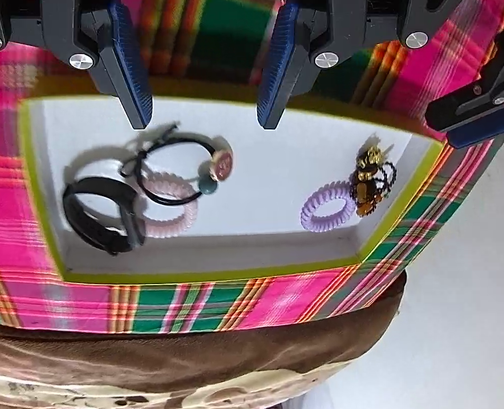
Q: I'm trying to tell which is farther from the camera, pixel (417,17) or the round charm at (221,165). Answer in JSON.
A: {"answer": "round charm at (221,165)"}
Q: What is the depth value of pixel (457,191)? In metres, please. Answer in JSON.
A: {"answer_m": 0.330}
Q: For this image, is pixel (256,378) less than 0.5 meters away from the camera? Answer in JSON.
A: {"answer": false}
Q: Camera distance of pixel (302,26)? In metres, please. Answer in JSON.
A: {"answer_m": 0.072}
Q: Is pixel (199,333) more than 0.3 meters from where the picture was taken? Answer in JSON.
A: {"answer": true}
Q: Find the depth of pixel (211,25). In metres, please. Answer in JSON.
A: {"answer_m": 0.140}
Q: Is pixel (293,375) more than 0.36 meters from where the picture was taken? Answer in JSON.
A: {"answer": true}
